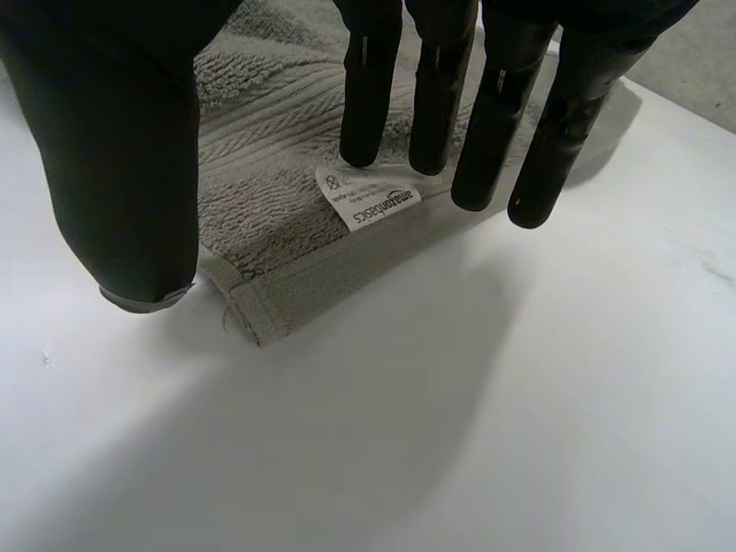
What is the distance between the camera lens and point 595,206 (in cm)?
25.8

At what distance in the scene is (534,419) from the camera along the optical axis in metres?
0.15

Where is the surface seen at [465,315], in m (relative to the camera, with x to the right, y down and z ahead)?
(0.038, 0.016, 0.170)

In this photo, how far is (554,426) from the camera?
0.497 feet

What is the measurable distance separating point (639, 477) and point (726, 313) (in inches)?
4.91

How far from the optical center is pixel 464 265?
0.19 meters

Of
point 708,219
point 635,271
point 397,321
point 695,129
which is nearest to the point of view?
point 397,321

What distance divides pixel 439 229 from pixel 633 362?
0.10m

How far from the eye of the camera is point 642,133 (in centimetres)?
38.5

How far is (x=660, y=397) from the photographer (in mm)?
174

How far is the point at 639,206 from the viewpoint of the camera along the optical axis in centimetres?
27.6

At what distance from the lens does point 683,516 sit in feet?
0.48

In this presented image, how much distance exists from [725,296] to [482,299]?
0.15 metres

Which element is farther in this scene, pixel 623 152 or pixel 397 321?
pixel 623 152

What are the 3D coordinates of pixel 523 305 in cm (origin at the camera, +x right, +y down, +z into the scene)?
(6.4, 1.3, 18.2)

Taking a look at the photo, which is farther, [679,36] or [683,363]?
[679,36]

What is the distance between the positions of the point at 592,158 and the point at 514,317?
18.7 centimetres

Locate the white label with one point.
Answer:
(368, 198)
